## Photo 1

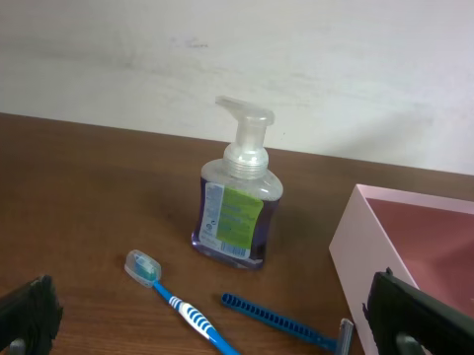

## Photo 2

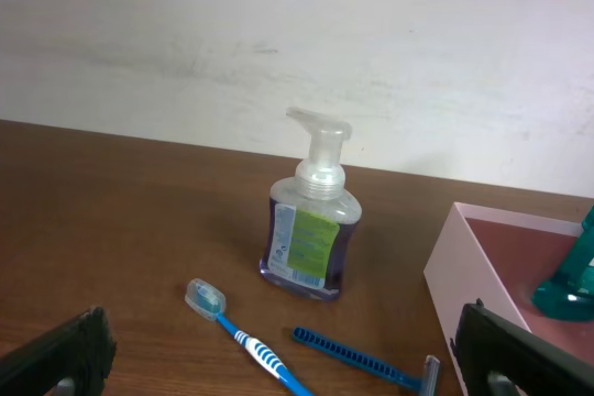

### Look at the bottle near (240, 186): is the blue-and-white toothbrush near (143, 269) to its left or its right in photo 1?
left

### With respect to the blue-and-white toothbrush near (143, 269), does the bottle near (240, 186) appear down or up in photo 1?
up

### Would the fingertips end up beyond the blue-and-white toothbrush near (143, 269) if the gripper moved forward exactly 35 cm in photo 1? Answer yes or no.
yes

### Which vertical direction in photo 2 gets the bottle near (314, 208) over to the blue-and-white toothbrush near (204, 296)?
down

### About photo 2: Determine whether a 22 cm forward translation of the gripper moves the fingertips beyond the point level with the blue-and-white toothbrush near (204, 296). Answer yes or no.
yes

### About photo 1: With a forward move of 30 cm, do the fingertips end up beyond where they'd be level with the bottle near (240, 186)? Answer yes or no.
yes

